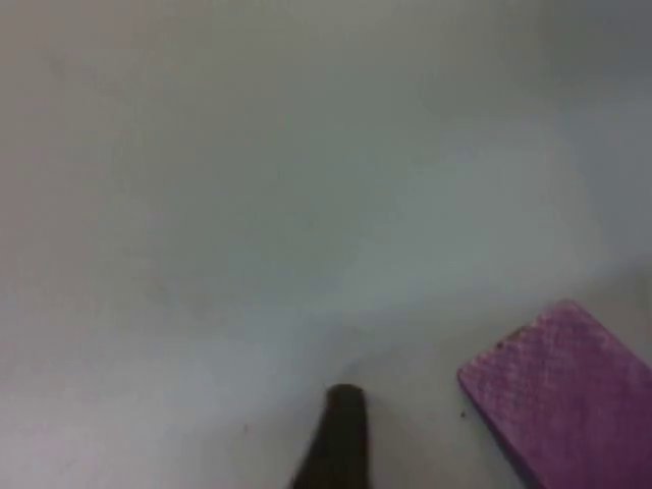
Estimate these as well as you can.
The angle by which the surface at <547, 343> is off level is 37 deg.
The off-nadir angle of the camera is 7 deg.
